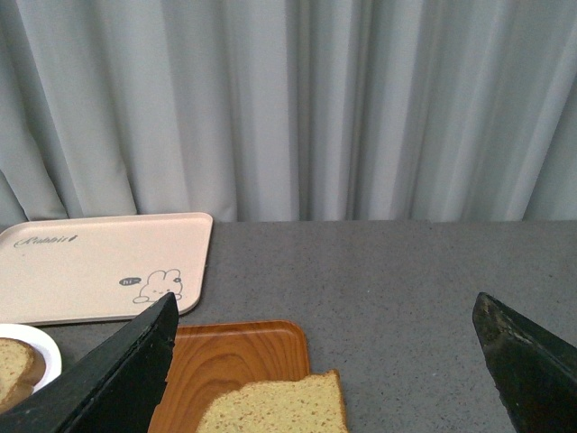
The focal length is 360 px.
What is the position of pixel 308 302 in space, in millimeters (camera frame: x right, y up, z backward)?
(28, -116, -511)

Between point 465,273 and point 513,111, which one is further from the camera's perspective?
point 513,111

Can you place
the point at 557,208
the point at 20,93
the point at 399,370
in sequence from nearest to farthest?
the point at 399,370 → the point at 20,93 → the point at 557,208

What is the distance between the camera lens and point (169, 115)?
59.1cm

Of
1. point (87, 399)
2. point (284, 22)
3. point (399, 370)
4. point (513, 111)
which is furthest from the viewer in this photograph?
point (513, 111)

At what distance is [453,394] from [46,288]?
57.3cm

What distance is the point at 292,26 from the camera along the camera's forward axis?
54.0 centimetres

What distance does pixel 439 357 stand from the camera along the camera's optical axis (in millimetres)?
428

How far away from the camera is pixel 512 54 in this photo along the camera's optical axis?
0.58m

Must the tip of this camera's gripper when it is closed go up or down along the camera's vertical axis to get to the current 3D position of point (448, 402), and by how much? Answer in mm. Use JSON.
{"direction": "down", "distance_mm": 171}

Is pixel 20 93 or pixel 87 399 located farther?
pixel 20 93

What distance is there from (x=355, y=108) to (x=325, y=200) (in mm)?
181

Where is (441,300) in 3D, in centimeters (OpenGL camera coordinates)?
(21.8, -11.5, -51.3)

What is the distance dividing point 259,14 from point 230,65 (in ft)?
0.29

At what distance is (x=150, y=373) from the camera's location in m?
0.08

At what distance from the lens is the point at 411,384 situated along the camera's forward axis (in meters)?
0.40

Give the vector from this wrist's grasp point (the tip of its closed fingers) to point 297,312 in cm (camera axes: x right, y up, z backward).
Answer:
(0.3, -10.4, -39.4)

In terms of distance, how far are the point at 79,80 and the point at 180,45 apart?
16.8cm

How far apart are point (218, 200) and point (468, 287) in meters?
0.45

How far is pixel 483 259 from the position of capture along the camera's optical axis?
60.1 centimetres

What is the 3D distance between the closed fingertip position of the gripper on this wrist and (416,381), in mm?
365

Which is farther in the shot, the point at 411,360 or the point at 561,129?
the point at 561,129

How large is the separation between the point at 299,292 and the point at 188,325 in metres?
0.16

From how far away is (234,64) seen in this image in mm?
577

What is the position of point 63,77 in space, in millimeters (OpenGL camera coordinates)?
(-344, 219, -543)

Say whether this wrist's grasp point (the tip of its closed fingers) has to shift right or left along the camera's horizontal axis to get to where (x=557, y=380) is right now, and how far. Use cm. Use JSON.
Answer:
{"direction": "right", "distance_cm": 4.6}

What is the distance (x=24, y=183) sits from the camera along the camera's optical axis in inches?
24.83
